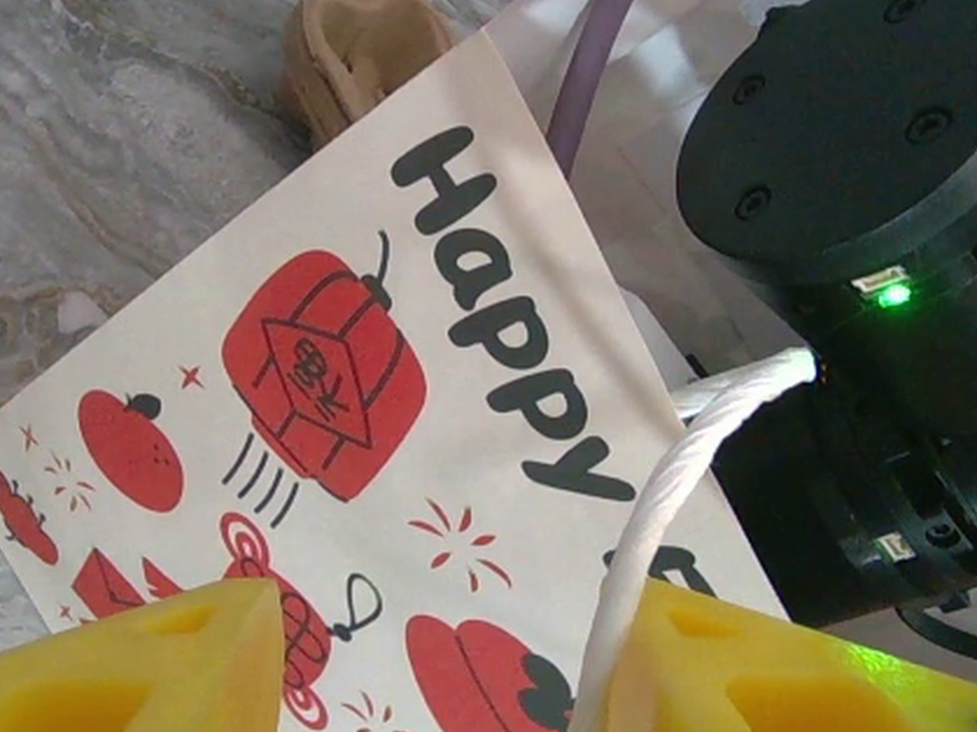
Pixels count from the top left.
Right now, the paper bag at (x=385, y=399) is 97 millimetres from the gripper tips.
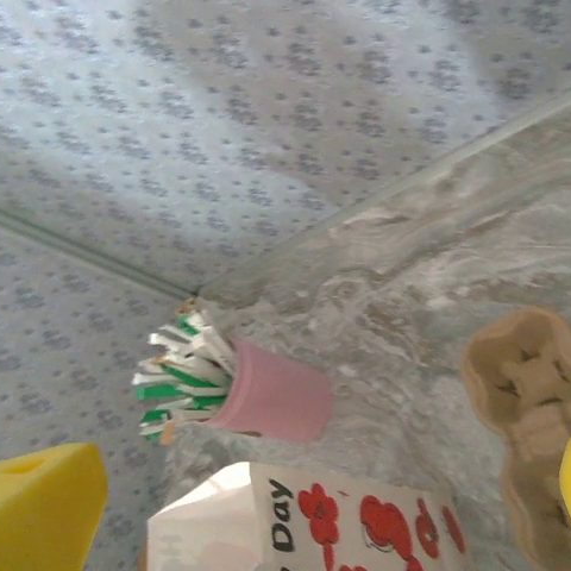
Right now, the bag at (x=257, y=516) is 202 millimetres from the gripper tips.
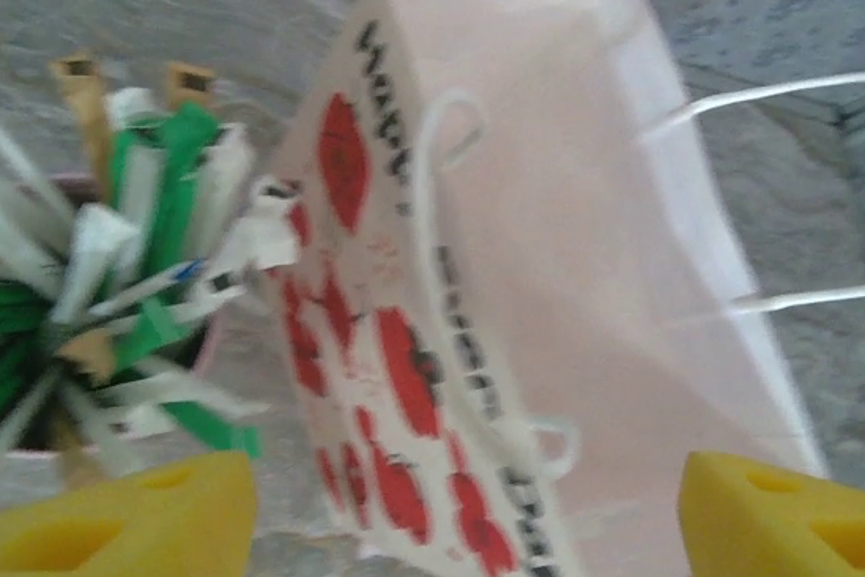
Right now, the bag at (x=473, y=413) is 104 millimetres from the gripper tips.
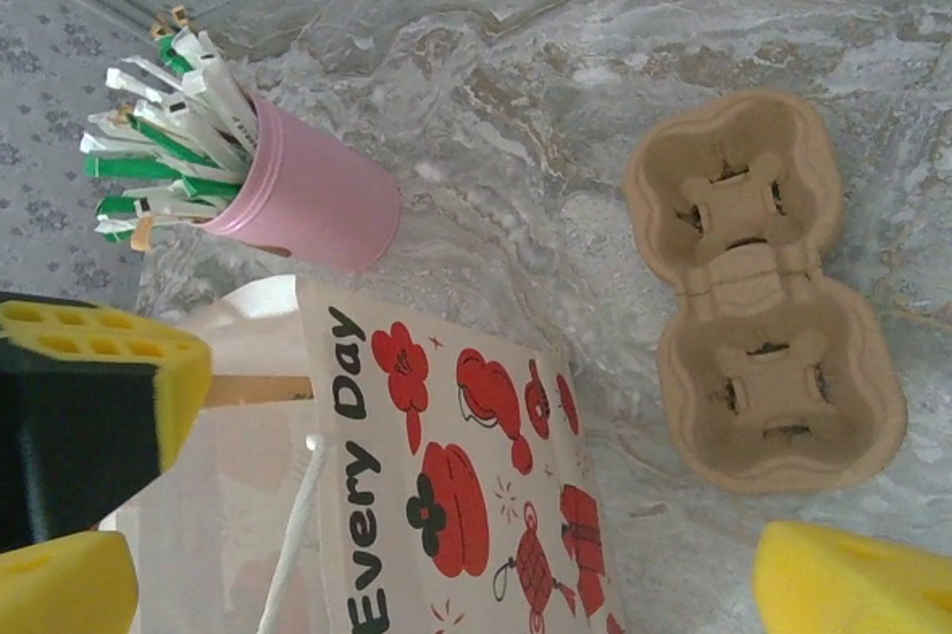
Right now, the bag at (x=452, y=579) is 164 millimetres from the gripper tips.
